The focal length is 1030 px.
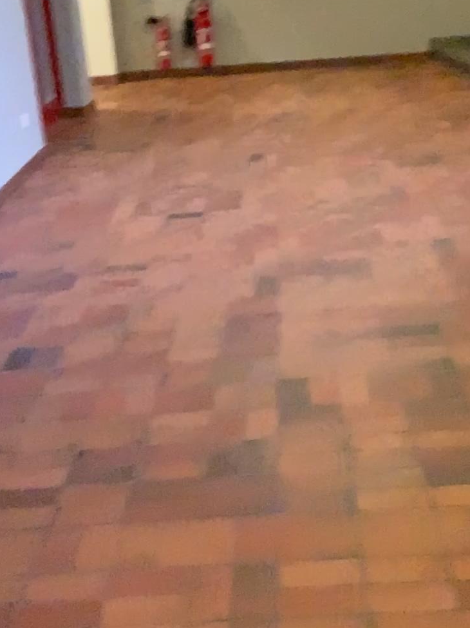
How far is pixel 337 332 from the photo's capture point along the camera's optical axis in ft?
12.5

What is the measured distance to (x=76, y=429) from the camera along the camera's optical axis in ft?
10.7

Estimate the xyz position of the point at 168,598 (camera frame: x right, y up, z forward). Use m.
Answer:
(-0.15, -0.66, 2.42)

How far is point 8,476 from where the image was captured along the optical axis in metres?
3.01

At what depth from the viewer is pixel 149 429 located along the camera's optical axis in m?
3.23

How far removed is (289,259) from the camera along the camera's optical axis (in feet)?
15.1

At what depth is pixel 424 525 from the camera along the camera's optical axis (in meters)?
2.62

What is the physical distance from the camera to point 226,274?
14.8ft

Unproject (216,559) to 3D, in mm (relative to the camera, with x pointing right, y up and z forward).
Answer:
(-44, -600, 2557)

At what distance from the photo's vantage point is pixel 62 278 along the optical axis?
15.0 ft

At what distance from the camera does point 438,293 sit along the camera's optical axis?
13.4 feet

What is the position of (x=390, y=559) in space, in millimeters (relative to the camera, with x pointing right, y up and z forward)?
(376, -590, 2501)
